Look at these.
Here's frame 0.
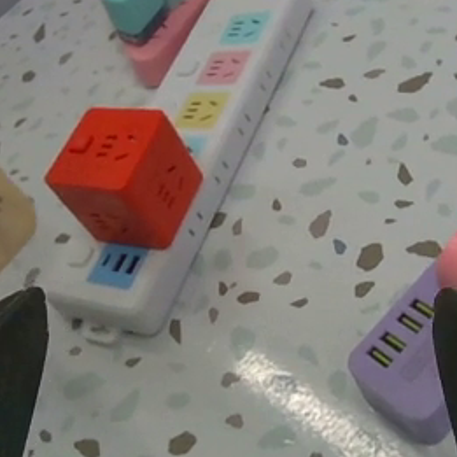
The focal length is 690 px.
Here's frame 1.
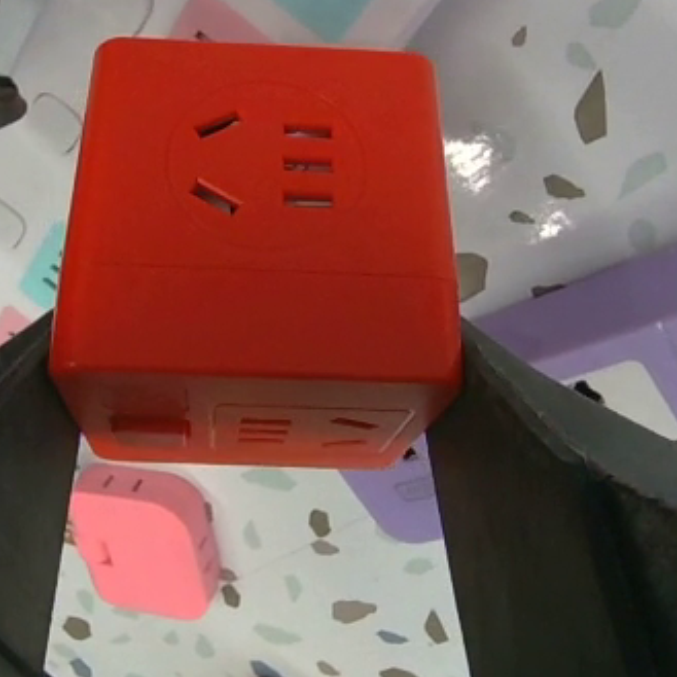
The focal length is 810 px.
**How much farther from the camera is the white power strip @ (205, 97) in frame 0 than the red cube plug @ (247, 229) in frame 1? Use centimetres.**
36.1 cm.

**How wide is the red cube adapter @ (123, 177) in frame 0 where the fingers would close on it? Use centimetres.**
8.0 cm.

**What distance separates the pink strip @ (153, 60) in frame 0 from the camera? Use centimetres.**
53.8 cm.

